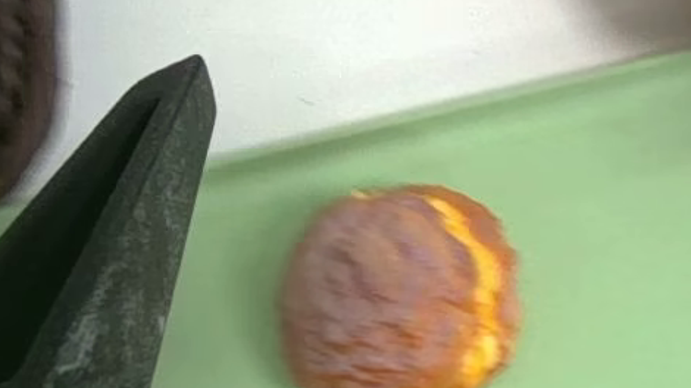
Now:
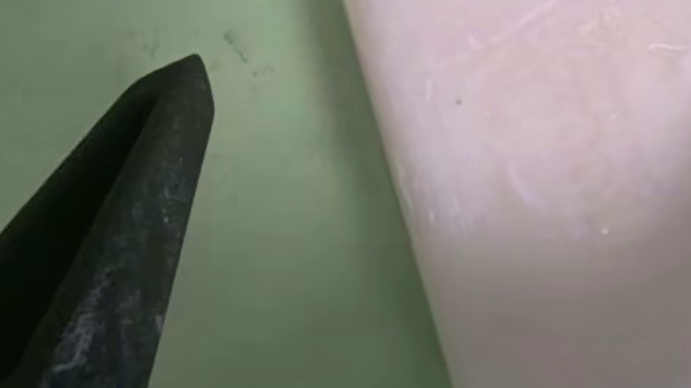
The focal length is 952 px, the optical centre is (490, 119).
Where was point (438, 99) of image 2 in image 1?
out of view
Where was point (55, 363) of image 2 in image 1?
on the gripper
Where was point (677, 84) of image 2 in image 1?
out of view
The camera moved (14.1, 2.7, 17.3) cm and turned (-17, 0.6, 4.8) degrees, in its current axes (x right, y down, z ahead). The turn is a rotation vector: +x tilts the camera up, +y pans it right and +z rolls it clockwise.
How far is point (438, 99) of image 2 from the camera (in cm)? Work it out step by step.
In image 1: out of view, so can't triangulate
Estimated depth ≈ 14.0 cm
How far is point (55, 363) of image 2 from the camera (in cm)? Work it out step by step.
In image 1: it moves with the camera, so can't triangulate
Estimated depth ≈ 7.6 cm
